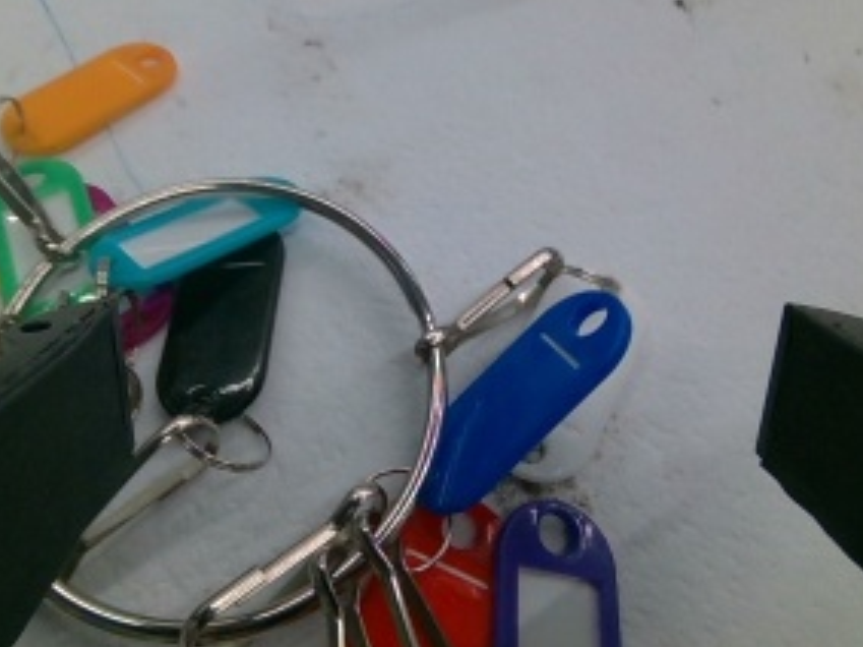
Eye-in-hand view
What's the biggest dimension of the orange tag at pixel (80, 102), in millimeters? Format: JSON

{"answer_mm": 48}

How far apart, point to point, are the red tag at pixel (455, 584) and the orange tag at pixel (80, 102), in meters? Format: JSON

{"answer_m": 0.140}

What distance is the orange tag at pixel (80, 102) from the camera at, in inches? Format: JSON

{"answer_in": 6.5}

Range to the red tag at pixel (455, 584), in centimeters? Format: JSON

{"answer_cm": 10.7}

